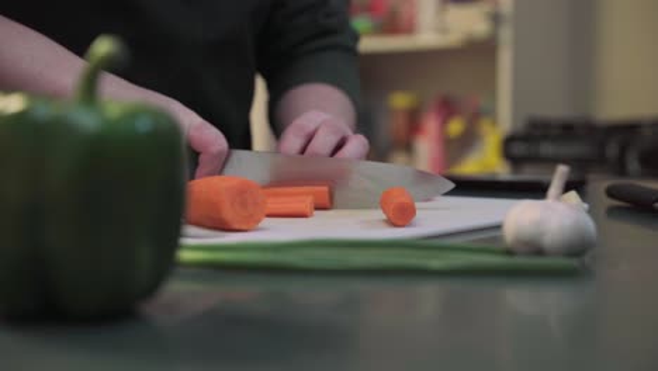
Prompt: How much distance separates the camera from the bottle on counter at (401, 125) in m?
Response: 3.32 metres

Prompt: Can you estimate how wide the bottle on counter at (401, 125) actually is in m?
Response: 0.06 metres

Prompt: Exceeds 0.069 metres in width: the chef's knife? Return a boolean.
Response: false

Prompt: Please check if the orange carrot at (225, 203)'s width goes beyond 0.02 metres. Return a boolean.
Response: true

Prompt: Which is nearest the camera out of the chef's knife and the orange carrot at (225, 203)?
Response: the orange carrot

